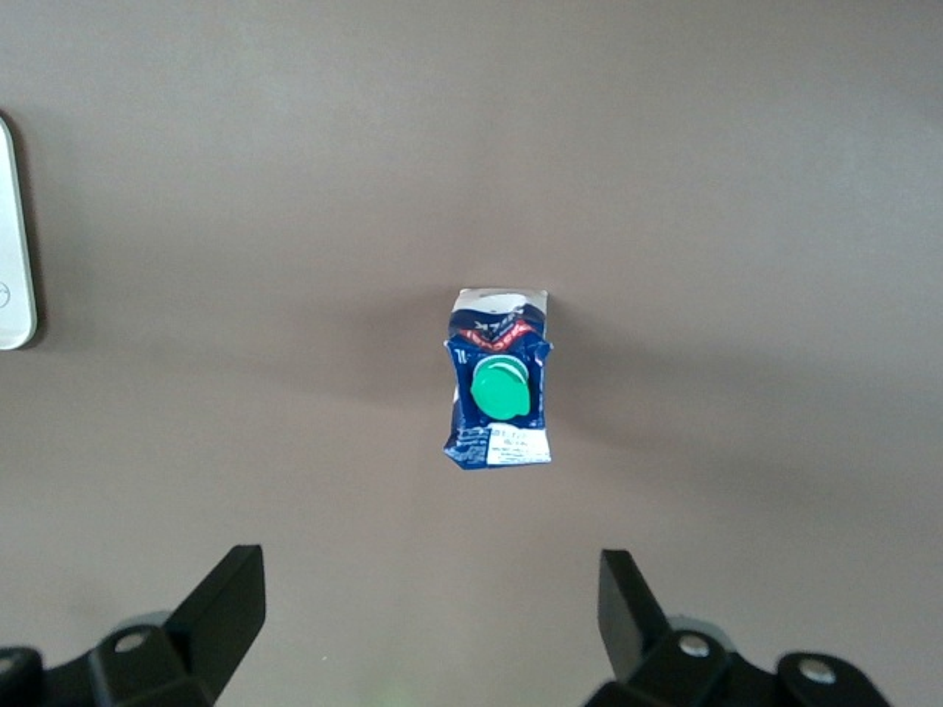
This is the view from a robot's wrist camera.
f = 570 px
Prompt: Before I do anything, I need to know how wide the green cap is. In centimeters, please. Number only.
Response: 3.2

